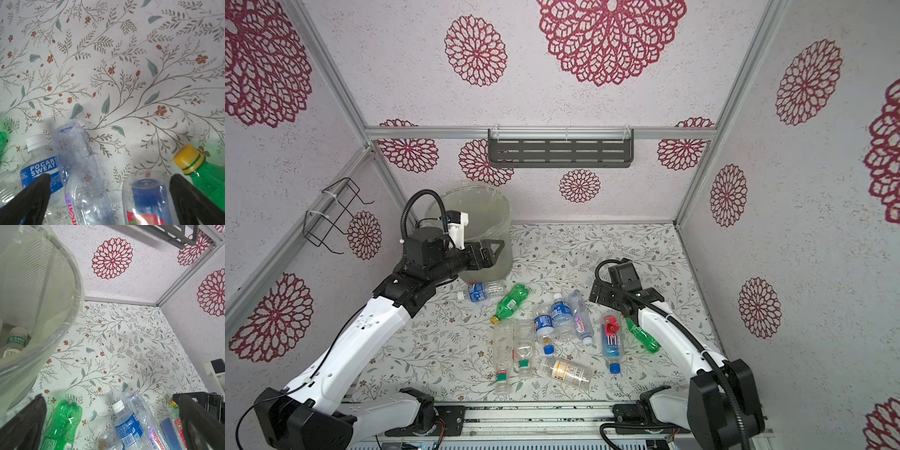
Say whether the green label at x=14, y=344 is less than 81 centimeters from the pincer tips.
yep
